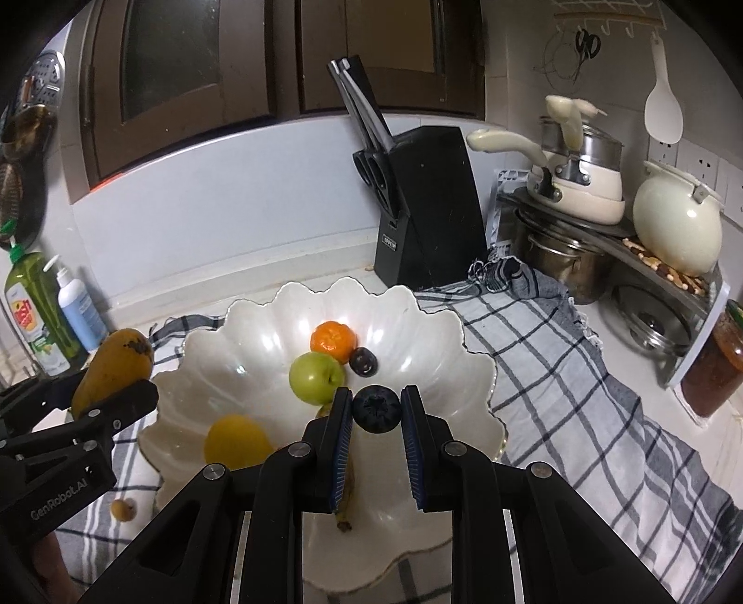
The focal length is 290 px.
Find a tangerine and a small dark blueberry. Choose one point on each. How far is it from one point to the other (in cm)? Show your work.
Tangerine: pixel (332, 340), depth ≈ 27.6 cm
Small dark blueberry: pixel (376, 409), depth ≈ 11.5 cm
Difference in the image plane ≈ 4.5 cm
Depth difference = 27.6 - 11.5 = 16.1 cm
Distance = √(difference in the image plane² + depth difference²) = √(4.5² + 16.1²) = 16.7 cm
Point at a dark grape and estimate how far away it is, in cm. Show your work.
Position in the image: (363, 361)
Opposite edges: (353, 352), (375, 374)
Span in pixels = √((375 - 353)² + (374 - 352)²) = 31 px
Physical span ≈ 3.0 cm
Depth = focal length × physical span / span in pixels = 290 × 3.0 / 31 = 28.1 cm
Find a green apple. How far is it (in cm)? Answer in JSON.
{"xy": [316, 377], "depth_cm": 23.2}
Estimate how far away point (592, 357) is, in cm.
27.0
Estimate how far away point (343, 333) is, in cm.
28.1
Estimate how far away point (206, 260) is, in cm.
39.1
